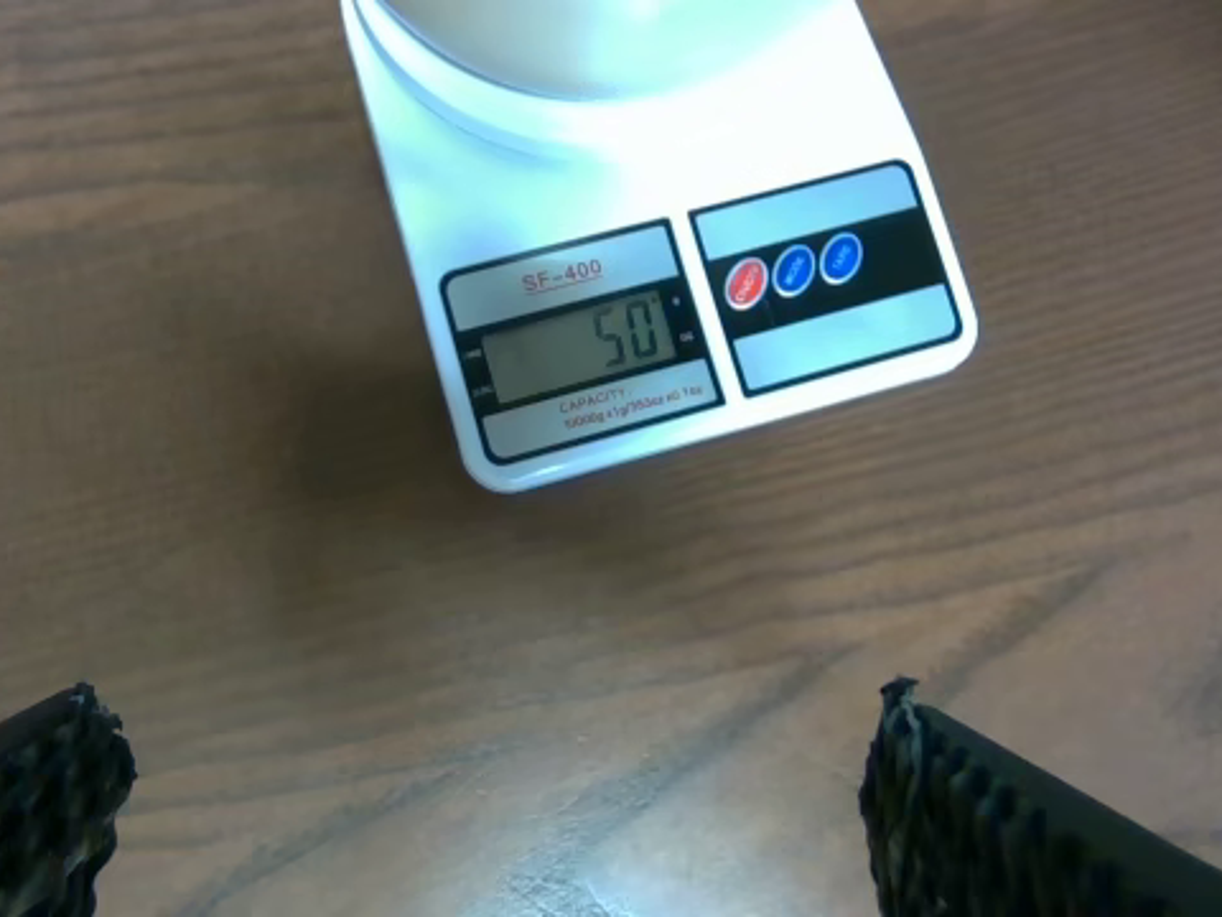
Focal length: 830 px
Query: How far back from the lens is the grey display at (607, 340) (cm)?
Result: Roughly 22.7 cm.
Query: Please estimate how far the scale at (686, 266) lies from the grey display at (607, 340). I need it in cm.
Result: That's roughly 3.1 cm.
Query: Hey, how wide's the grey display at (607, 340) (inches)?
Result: I'd say 0.8 in.
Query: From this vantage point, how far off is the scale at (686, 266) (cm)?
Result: Approximately 23.0 cm.
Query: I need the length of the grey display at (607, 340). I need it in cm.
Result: close to 5.1 cm
